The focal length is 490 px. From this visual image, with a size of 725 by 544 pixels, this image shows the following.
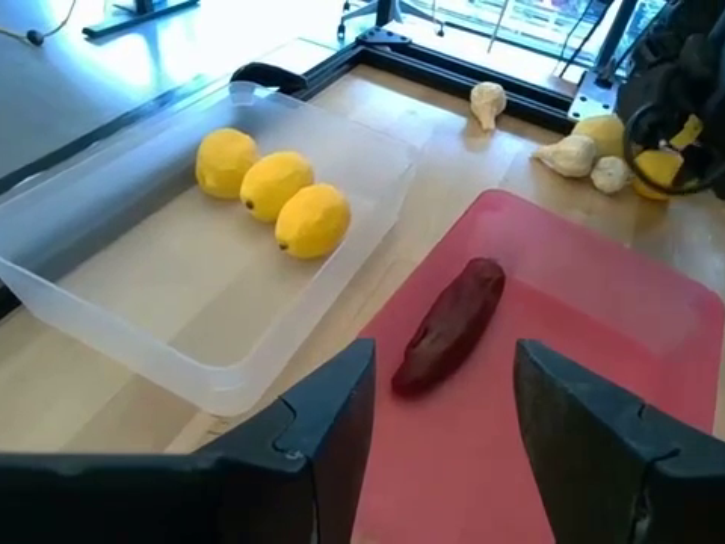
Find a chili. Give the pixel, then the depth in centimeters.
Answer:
[450, 321], 32.1 centimeters

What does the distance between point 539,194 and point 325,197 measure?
0.791 feet

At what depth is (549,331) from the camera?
36.4 centimetres

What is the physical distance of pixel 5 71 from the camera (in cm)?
212.0

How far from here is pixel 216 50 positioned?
2494 millimetres

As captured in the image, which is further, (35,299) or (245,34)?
(245,34)

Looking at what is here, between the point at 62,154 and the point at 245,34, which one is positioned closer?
the point at 62,154

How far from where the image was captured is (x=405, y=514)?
264 millimetres

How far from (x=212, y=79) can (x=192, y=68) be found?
12.4 centimetres

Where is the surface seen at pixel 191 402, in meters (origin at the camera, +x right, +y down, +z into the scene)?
(-0.102, 0.078, 0.299)

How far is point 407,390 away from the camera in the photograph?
31.0cm

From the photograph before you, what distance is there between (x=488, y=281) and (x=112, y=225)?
28.0 cm

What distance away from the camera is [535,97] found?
0.619m

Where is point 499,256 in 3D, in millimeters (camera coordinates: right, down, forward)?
(112, -13, 394)

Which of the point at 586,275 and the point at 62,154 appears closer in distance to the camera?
the point at 586,275

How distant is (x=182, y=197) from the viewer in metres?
0.422

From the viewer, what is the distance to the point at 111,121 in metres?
1.976

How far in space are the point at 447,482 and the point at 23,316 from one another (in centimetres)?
28.6
